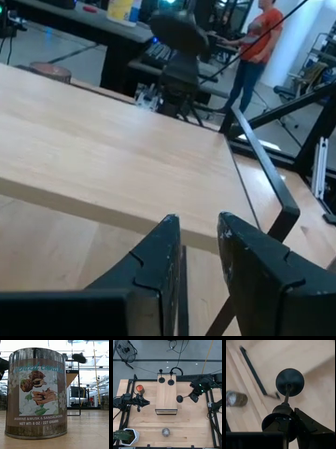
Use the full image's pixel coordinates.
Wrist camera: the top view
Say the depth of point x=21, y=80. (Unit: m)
0.300 meters.
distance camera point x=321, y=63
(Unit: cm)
The camera is 457.8 centimeters from point x=321, y=63.
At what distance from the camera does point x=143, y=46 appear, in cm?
Maybe 101.9 centimeters.
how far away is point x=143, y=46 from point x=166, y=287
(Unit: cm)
About 105.2 centimeters apart.
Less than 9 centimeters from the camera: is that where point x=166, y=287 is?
yep
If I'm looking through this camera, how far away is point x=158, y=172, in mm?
Roughly 227 millimeters.
